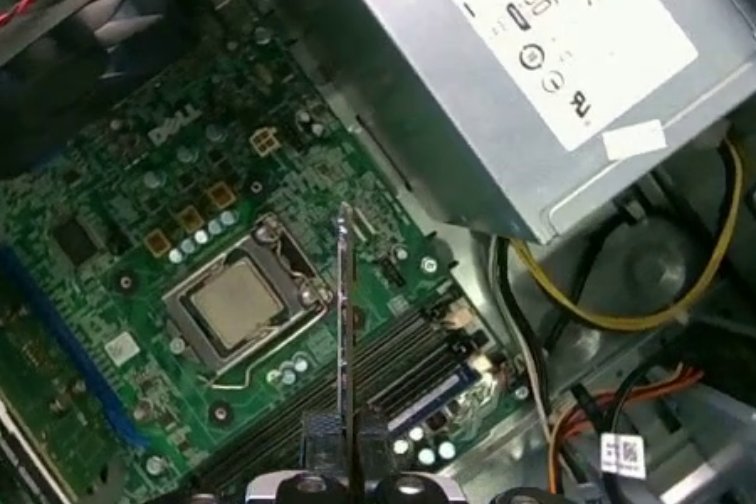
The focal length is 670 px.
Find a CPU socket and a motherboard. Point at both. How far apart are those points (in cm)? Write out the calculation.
CPU socket: pixel (251, 293), depth ≈ 30.2 cm
Motherboard: pixel (101, 326), depth ≈ 30.8 cm
Difference in the image plane ≈ 7.2 cm
Depth difference = 30.8 − 30.2 = 0.6 cm
Straight-line distance = √(difference in the image plane² + depth difference²) = √(7.2² + 0.6²) = 7.2 cm
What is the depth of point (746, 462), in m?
0.26
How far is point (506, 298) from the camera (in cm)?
30.6
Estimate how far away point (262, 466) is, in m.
0.30
